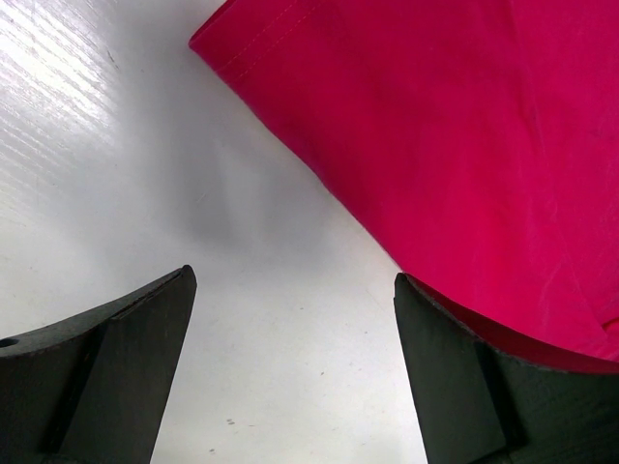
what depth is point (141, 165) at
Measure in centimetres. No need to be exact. ~17 centimetres
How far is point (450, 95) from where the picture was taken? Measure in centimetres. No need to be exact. ~19 centimetres
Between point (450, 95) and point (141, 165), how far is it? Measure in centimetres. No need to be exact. ~16 centimetres
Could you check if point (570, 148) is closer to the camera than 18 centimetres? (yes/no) No
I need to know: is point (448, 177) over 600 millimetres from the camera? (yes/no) No
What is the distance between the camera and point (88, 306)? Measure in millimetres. ~207 millimetres
